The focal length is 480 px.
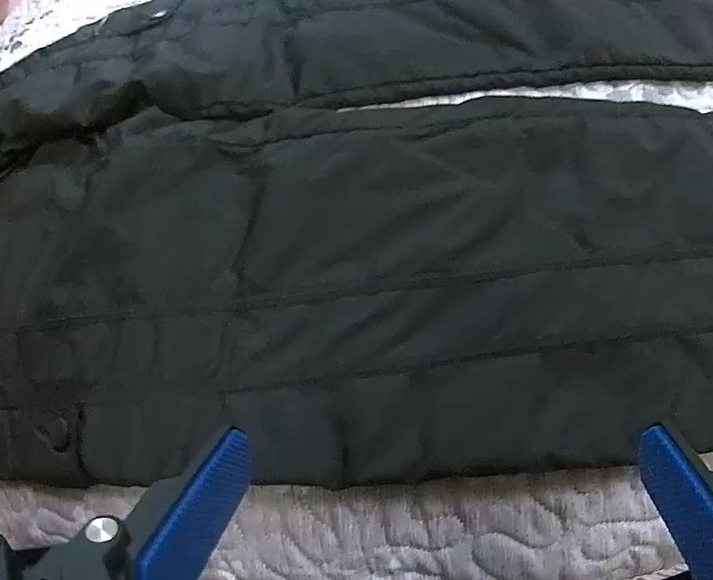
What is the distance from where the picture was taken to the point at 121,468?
17.0 cm

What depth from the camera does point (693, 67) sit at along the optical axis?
0.199 metres

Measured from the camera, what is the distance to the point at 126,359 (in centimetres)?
18.4

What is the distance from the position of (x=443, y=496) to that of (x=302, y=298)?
0.286 ft

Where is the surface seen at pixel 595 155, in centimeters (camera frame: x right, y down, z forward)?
(10.0, -5.8, 18.1)

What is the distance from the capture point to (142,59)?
9.78 inches

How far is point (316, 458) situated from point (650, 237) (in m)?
0.152

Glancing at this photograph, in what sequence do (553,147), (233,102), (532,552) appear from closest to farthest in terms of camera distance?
(532,552) → (553,147) → (233,102)

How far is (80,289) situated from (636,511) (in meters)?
0.249

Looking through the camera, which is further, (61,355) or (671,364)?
(61,355)

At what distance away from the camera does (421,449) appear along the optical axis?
0.153 meters

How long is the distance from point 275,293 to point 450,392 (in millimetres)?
74

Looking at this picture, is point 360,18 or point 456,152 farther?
point 360,18

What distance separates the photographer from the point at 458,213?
18.1 cm

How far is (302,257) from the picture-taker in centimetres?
18.4

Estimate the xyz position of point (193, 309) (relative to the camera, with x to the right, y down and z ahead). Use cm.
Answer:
(-6.5, 0.8, 18.5)

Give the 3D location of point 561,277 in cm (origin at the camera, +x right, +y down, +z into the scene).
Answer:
(7.5, -0.4, 16.5)

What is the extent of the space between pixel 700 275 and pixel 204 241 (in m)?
0.202

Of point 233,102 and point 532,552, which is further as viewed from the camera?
point 233,102

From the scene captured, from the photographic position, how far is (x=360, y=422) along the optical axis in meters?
0.160

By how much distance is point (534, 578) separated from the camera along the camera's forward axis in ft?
0.465

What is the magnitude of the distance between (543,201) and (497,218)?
0.82 inches

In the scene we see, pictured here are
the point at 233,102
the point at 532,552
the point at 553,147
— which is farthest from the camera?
the point at 233,102
